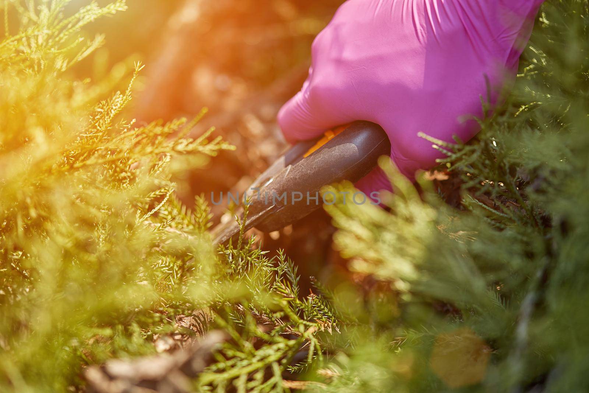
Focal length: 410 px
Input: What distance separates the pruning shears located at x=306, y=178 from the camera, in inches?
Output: 8 in from the camera.
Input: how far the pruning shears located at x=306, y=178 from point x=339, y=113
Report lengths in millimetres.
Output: About 37 mm.
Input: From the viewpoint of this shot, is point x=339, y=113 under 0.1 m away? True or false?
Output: false
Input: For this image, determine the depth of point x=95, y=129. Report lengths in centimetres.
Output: I'd say 18 cm.
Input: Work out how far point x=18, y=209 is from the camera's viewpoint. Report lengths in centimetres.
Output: Maybe 16 cm.
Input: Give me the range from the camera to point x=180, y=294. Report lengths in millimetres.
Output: 177 mm.
